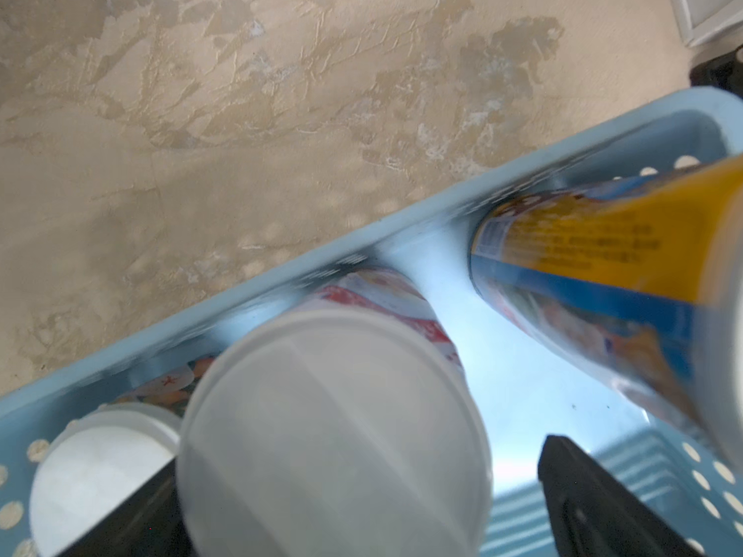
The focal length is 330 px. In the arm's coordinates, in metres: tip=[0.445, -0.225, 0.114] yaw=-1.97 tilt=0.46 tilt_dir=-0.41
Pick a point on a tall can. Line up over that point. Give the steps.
Tall can: at (647, 283)
Spot straight below the gripper: (389, 361)
Error right in the image ≈ 0.050 m
Error up in the image ≈ 0.047 m
Image right, in the arm's axes = (cos(yaw), sin(yaw)) = (cos(-1.97), sin(-1.97)) = (-0.389, -0.921)
Image up, in the arm's axes = (-sin(yaw), cos(yaw)) = (0.921, -0.389)
Move = error right × image right + error up × image up = 0.050 × (-0.389, -0.921) + 0.047 × (0.921, -0.389) = (0.024, -0.064) m
Target = tip + move = (0.445, -0.225) + (0.024, -0.064) = (0.469, -0.289) m
Length of the move = √(0.024² + (-0.064)²) = 0.068 m
Lined up already (within 0.02 m)? 0.068 ≥ 0.02, so no
